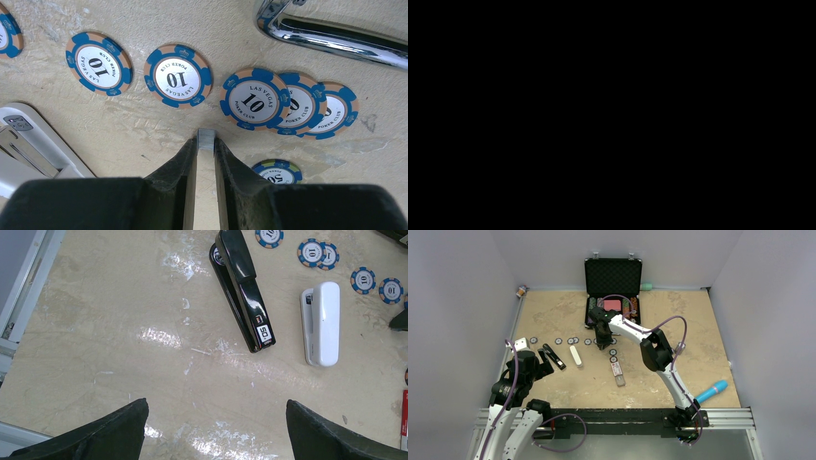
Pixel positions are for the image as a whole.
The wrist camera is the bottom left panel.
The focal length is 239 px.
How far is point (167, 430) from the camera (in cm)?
30.7
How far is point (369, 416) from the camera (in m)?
0.350
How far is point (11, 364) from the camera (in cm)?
28.1
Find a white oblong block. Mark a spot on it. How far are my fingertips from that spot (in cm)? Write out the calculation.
Where the fingertips would meet: pixel (216, 404), depth ≈ 14.8 cm
White oblong block: pixel (322, 322), depth ≈ 28.9 cm
Ahead = object depth - fingertip depth = 28.9 - 14.8 = 14.1 cm
Right of the fingertips ≈ 12.0 cm
Down from the fingertips ≈ -7.7 cm
Straight-line distance = √(ahead² + right² + down²) = √(14.1² + 12.0² + (-7.7)²) = 20.1 cm
